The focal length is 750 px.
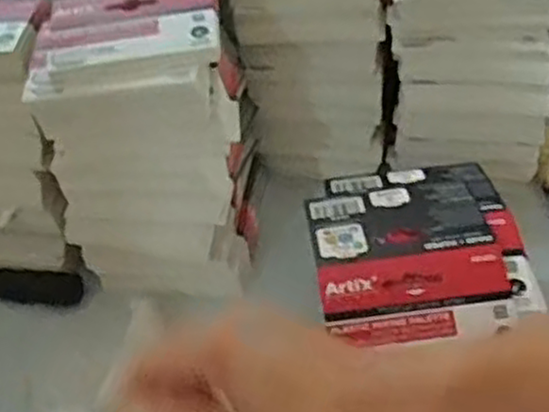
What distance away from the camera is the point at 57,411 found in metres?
0.44

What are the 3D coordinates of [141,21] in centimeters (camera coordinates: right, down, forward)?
(-8.0, -11.0, 44.6)

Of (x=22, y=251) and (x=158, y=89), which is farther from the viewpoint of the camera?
(x=22, y=251)

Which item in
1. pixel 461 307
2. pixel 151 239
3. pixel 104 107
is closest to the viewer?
pixel 461 307

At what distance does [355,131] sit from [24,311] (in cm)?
27.2

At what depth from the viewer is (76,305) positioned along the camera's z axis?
0.51 metres

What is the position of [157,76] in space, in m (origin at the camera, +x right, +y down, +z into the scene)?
(-0.067, -0.074, 0.428)

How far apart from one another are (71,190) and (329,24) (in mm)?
209

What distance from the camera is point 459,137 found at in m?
0.55

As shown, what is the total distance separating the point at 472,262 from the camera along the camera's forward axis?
405 mm

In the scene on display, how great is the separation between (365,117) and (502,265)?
0.19 meters

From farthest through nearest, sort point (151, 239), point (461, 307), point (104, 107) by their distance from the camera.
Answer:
point (151, 239)
point (104, 107)
point (461, 307)

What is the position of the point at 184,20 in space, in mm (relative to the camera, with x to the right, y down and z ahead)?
(-53, -110, 442)

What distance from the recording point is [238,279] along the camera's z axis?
0.50 meters

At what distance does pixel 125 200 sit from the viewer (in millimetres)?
469

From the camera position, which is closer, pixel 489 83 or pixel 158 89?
pixel 158 89

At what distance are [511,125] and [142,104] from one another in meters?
0.26

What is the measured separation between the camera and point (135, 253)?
1.614 ft

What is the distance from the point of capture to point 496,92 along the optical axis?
0.52m

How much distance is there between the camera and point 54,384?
45.7 cm

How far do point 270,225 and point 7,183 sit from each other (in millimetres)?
196

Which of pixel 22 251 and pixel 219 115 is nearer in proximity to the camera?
pixel 219 115

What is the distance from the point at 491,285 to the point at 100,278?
0.26m
